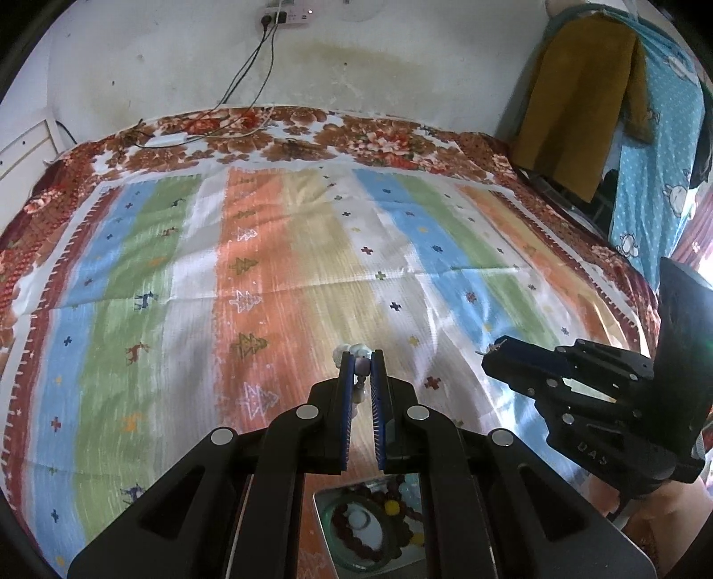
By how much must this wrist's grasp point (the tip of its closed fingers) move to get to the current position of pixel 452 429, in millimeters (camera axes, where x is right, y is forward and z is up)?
(26, -63, -3)

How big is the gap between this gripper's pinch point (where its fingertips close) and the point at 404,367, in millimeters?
189

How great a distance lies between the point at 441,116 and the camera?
98.9 centimetres

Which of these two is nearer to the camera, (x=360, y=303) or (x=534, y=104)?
(x=360, y=303)

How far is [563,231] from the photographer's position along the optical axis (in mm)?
769

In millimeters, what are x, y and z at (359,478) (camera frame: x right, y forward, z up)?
(-2, 208, -166)

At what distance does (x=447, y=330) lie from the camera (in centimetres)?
35.5

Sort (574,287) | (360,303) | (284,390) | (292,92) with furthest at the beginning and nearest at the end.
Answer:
(292,92), (574,287), (360,303), (284,390)

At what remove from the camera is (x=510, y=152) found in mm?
984

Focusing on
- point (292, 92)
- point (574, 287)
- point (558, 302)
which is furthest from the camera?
point (292, 92)

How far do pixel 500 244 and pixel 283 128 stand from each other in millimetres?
735

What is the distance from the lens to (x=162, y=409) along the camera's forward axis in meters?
0.198

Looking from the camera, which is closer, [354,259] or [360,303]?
[360,303]

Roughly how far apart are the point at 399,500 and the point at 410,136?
106.4cm

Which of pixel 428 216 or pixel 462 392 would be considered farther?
pixel 428 216

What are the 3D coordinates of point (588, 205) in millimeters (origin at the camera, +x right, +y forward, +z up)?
(992, 846, 390)

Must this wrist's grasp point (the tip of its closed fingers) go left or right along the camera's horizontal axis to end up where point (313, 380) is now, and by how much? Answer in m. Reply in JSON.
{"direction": "left", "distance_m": 0.049}

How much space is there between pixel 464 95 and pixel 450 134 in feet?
0.733

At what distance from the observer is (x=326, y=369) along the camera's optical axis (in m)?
0.284

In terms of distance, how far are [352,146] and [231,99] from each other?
0.483 meters

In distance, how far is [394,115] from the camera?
94.4 centimetres

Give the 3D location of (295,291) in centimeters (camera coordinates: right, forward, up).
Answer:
(-8.6, 35.1, 0.5)

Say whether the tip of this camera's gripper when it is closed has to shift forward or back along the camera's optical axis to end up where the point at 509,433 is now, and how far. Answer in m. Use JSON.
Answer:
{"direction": "back", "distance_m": 0.068}

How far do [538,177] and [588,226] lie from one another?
33.6 centimetres

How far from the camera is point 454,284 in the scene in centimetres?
42.6

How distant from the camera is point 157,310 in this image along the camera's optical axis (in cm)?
27.2

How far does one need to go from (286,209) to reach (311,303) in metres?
0.229
